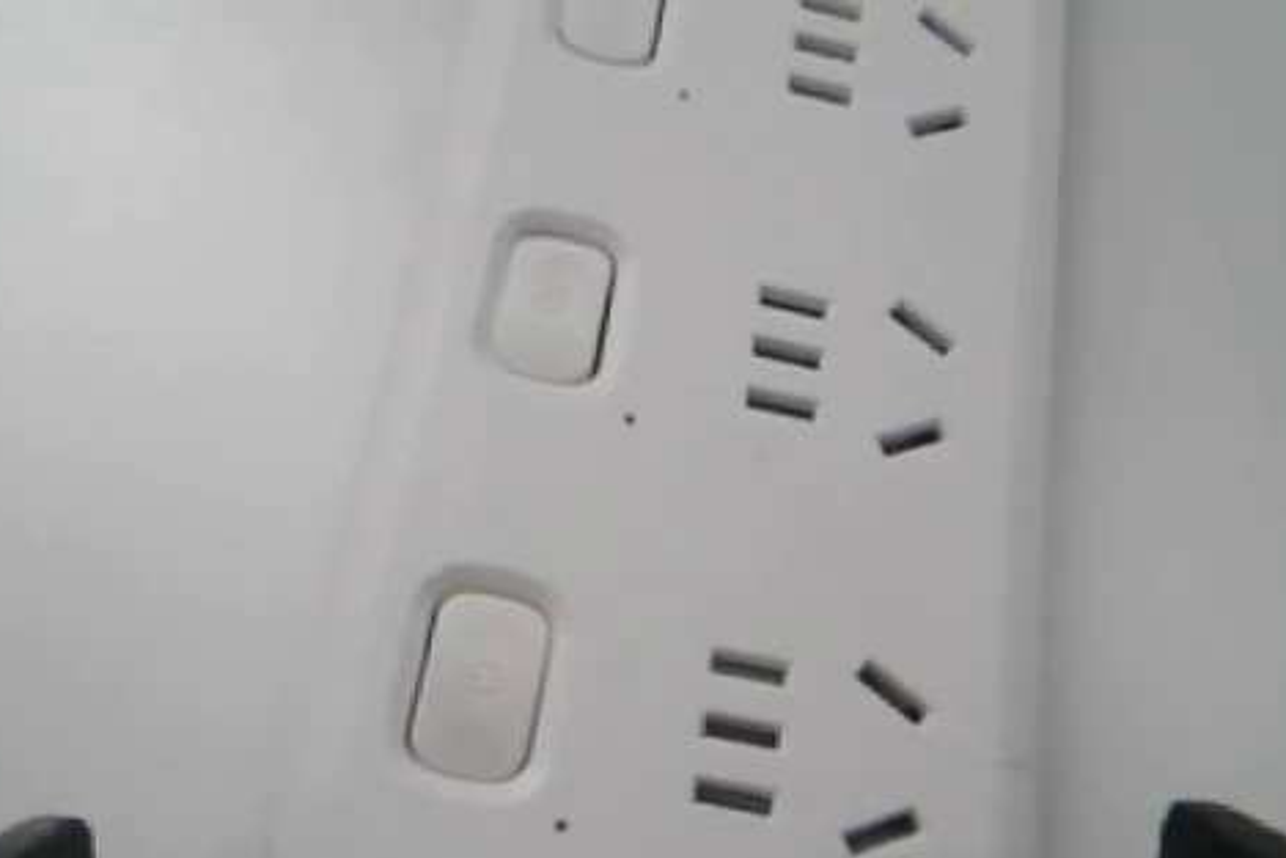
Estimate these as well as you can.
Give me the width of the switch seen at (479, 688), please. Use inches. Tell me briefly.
The physical width of the switch seen at (479, 688) comes out to 0.5 in.
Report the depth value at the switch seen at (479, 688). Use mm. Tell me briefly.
The switch seen at (479, 688) lies at roughly 124 mm from the camera.
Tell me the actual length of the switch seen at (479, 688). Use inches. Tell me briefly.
In real life, the switch seen at (479, 688) is about 0.8 in long.
